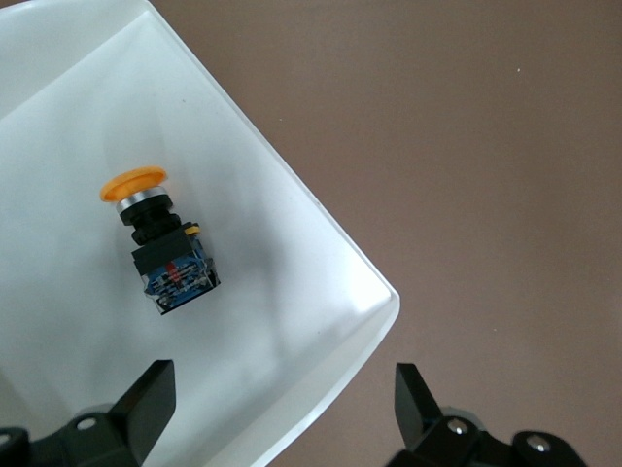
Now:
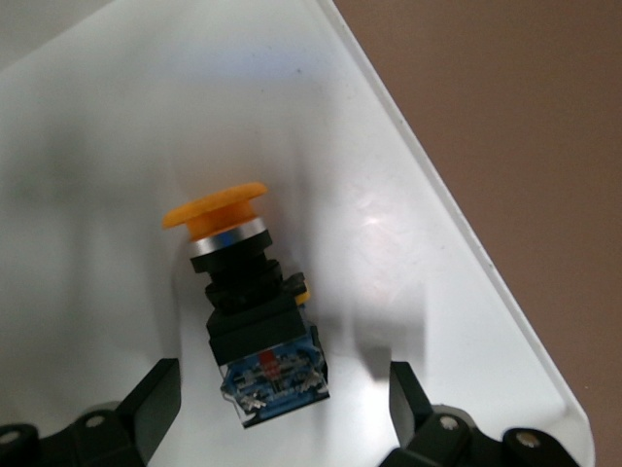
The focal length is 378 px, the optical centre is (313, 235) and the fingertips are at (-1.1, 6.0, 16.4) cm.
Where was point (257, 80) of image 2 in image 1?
[157, 108]
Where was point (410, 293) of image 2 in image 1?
[272, 227]
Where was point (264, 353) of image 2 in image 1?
[168, 265]
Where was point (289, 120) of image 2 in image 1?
[180, 130]
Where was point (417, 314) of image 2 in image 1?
[278, 240]
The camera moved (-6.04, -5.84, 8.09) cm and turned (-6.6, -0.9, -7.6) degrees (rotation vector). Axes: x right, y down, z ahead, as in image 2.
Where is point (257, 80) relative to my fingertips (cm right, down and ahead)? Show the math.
Match in image 1: (157, 108)
Lens distortion: small
Without the rotation = (157, 108) rotated by (6.6, 0.9, 7.6) degrees = (178, 38)
Shift in x = 178 - 257 = -79 px
Pixels from centre = 178 - 313 = -135 px
Depth = (focal length × move right - pixels from centre × move ahead) / shift = (378 × (-6.04) - (-135) × 8.09) / (-79) = (-2283.12 - (-1092.15)) / (-79) = -1190.97 / (-79) = 15.1 cm
Right of the camera = (x - centre x) × depth / focal length = (257 - 313) × 15.1 / 378 = -2.2 cm
Down from the camera = (y - centre y) × depth / focal length = (80 - 235) × 15.1 / 378 = -6.2 cm
Offset = (right, down, depth) - fingertips = (-2.2, -6.2, 15.1) - (-1.1, 6.0, 16.4) = (-1.1, -12.2, -1.3) cm
If I closed now, would that point be between the fingertips? no
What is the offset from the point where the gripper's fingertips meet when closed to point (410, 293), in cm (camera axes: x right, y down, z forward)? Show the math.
Match in image 1: (272, 227)
Lens distortion: small
Without the rotation = (272, 227) rotated by (6.6, 0.9, 7.6) degrees = (282, 178)
Shift in x = 282 - 410 = -128 px
Pixels from centre = 282 - 313 = -31 px
Depth = (focal length × move right - pixels from centre × move ahead) / shift = (378 × (-6.04) - (-31) × 8.09) / (-128) = (-2283.12 - (-250.79)) / (-128) = -2032.33 / (-128) = 15.9 cm
Right of the camera = (x - centre x) × depth / focal length = (410 - 313) × 15.9 / 378 = 4.1 cm
Down from the camera = (y - centre y) × depth / focal length = (293 - 235) × 15.9 / 378 = 2.4 cm
Offset = (right, down, depth) - fingertips = (4.1, 2.4, 15.9) - (-1.1, 6.0, 16.4) = (5.2, -3.6, -0.5) cm
If I closed now, would that point be between the fingertips? no
